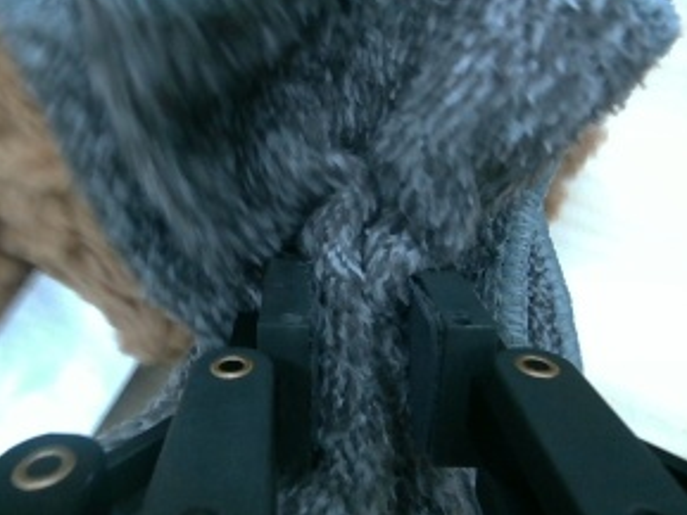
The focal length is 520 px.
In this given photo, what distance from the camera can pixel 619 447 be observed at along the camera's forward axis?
5.7cm

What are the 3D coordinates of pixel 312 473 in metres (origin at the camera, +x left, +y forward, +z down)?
(0.005, 0.085, 0.036)

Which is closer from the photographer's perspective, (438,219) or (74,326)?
(438,219)

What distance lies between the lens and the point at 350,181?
3.70 inches

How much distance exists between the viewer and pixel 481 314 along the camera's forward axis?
3.06 inches

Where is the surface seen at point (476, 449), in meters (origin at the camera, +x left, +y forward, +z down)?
(-0.019, 0.076, 0.028)

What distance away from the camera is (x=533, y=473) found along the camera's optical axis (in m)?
0.058

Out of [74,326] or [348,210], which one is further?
[74,326]

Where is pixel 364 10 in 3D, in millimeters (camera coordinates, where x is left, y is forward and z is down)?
(-4, 90, -43)

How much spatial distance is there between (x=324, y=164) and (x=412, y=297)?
0.029m

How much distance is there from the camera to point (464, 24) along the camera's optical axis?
0.284 ft

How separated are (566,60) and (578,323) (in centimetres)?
13.2

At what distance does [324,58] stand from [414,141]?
2.2cm

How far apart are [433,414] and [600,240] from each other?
160mm

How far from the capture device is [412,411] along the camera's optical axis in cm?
8.8

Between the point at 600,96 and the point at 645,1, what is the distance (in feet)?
0.048

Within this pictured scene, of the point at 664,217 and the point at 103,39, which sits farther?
the point at 664,217

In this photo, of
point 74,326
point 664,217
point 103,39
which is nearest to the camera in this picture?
point 103,39

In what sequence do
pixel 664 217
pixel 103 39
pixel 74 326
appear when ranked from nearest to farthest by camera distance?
pixel 103 39, pixel 74 326, pixel 664 217

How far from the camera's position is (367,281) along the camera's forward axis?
90 millimetres

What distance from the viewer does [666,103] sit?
9.50 inches

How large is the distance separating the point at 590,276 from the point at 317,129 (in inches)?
5.88

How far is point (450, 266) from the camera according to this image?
9.5 cm
